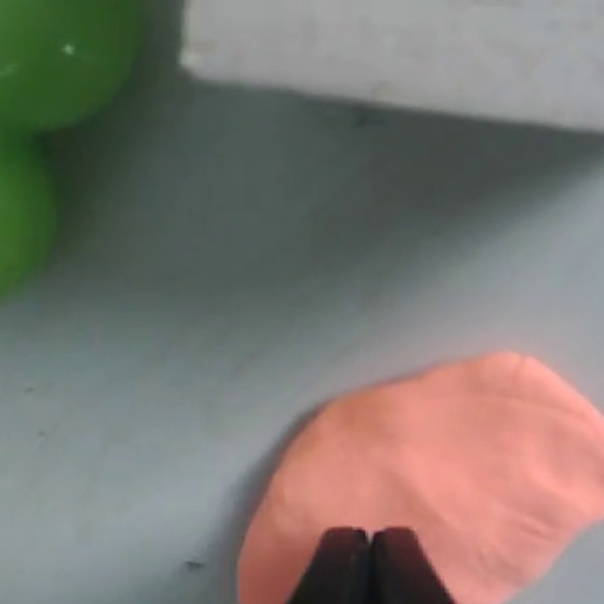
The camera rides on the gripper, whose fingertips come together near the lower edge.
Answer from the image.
Estimate the left/right move needed to align the gripper with the clay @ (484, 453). In inches, please. Format: JSON Count right as positive.
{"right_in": 0.7}
Depth estimate for the clay, please. In inches, please. Format: JSON
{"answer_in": 5.0}
